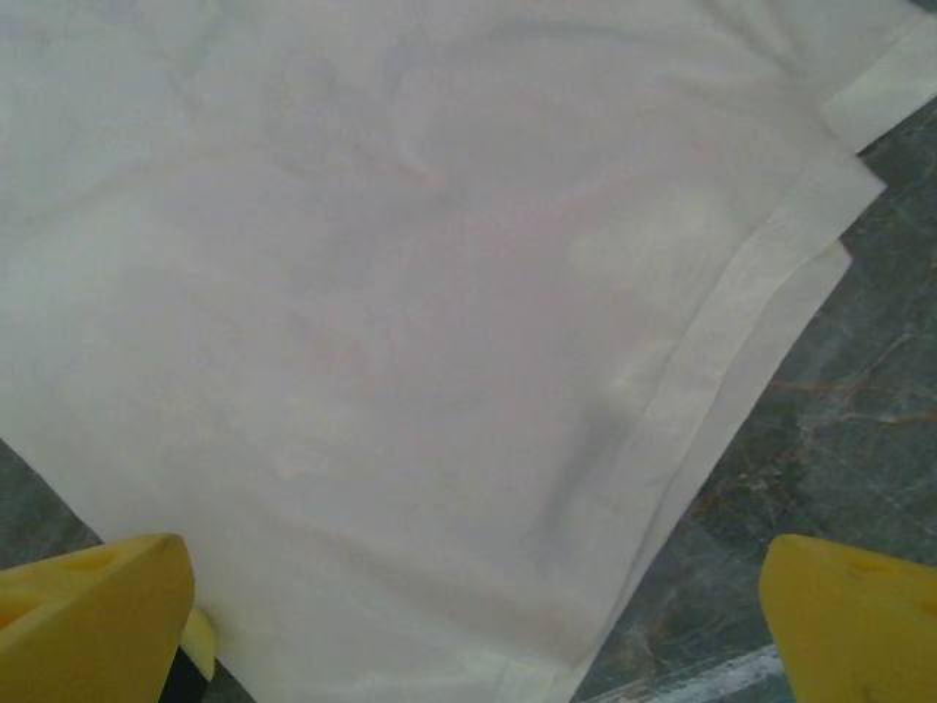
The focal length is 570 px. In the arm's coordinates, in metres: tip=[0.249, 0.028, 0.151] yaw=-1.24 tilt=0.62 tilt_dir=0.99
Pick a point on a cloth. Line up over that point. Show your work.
Cloth: pixel (401, 300)
Spot straight below the gripper: (622, 446)
Offset right in the image ≈ -0.095 m
Offset up in the image ≈ 0.059 m
Image right, in the arm's axes = (cos(yaw), sin(yaw)) = (cos(-1.24), sin(-1.24)) = (0.325, -0.946)
Image up, in the arm's axes = (-sin(yaw), cos(yaw)) = (0.946, 0.325)
Move = offset right × image right + offset up × image up = -0.095 × (0.325, -0.946) + 0.059 × (0.946, 0.325) = (0.025, 0.109) m
New position = tip + move = (0.249, 0.028) + (0.025, 0.109) = (0.274, 0.137) m
Distance to move = √(0.025² + 0.109²) = 0.112 m
Lined up before moving (within 0.02 m)? 0.112 ≥ 0.02, so no
